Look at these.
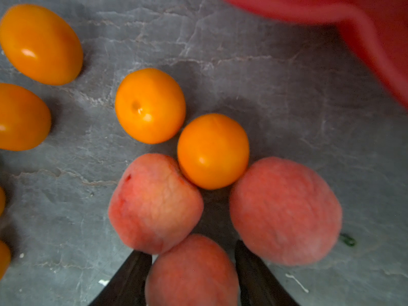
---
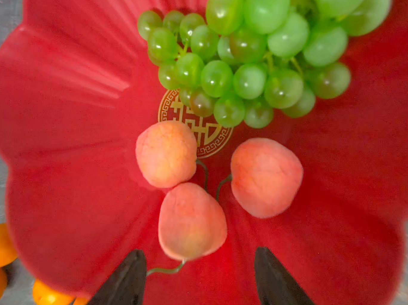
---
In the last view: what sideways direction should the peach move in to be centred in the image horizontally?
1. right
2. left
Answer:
2
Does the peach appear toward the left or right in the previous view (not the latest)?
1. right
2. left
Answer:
1
